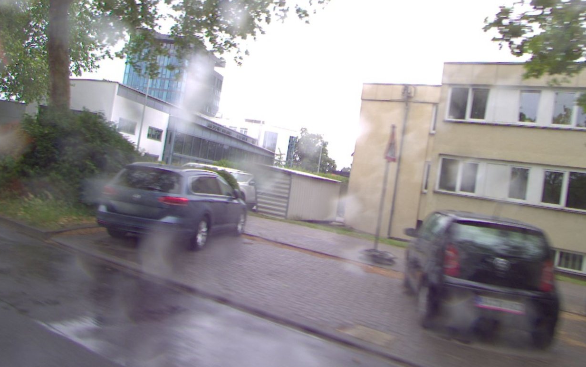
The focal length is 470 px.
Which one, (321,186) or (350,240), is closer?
(350,240)

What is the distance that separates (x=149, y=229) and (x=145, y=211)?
305 millimetres

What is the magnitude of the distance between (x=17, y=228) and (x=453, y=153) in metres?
15.0

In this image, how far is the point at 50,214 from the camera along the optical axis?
9.10 m

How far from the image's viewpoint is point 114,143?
38.3 feet

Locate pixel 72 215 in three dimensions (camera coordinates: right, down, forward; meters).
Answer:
(-4.47, 0.63, 9.81)

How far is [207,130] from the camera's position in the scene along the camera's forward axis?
71307 millimetres

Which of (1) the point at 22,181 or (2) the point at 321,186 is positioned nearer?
(1) the point at 22,181

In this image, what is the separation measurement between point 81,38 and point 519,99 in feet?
134

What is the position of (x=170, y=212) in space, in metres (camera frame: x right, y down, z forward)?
(-2.05, 0.47, 8.04)

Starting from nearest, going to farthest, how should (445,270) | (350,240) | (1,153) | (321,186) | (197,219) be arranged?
(445,270), (197,219), (1,153), (350,240), (321,186)

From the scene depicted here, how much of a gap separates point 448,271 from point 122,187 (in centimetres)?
548

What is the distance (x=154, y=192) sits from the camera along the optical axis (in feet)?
26.5

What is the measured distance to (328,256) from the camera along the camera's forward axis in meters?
10.4

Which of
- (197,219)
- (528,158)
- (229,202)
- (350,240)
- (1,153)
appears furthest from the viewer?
(528,158)

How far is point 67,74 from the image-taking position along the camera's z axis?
12.0 m

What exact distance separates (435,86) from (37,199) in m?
18.4

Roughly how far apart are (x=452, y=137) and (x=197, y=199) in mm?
12934

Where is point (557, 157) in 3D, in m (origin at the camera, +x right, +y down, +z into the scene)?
(9.52, -0.88, 16.39)

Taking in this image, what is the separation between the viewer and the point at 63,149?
1102cm

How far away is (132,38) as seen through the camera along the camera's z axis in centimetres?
1406

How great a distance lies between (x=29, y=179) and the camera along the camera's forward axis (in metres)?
10.4

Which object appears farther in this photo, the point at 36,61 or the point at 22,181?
the point at 36,61
